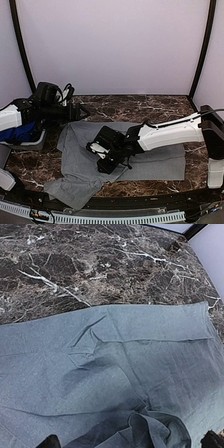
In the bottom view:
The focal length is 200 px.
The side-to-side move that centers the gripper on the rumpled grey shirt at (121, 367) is 1.4 centimetres left.
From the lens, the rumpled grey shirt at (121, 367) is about 33.5 centimetres away.
